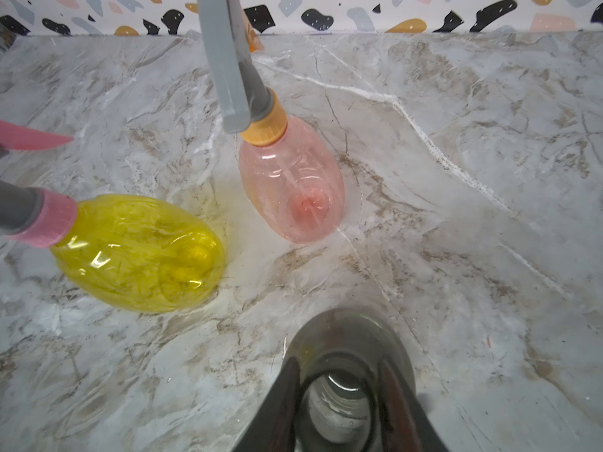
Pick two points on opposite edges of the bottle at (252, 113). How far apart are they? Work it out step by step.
Real size ≈ 17.1 cm
Edges: (202, 31), (326, 235)
Size in pixels = √((326 − 202)² + (235 − 31)²) = 239 px
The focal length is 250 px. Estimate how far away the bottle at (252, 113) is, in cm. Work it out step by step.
Distance = focal length × real size ÷ size in pixels = 250 × 17.1 ÷ 239 = 17.9 cm
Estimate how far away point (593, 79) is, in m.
0.292
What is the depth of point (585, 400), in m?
0.194
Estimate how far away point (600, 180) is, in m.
0.251
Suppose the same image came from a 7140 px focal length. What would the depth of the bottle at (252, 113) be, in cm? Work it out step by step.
Distance = focal length × real size ÷ size in pixels = 7140 × 17.1 ÷ 239 = 510.9 cm
